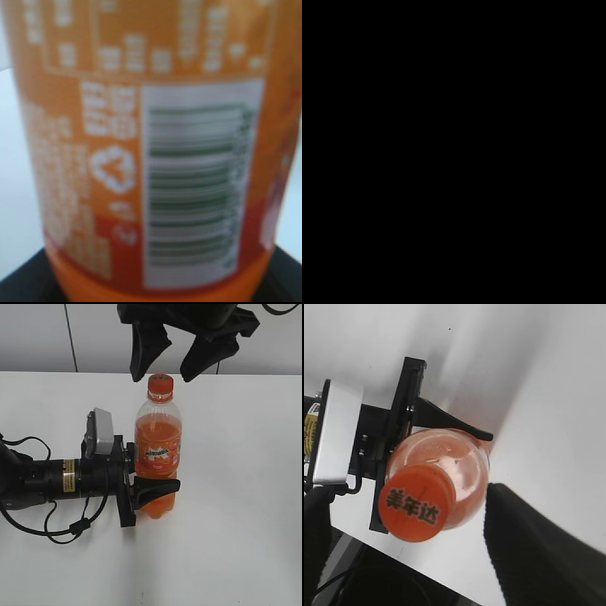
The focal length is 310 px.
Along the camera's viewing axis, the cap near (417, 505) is 4.8 inches out.
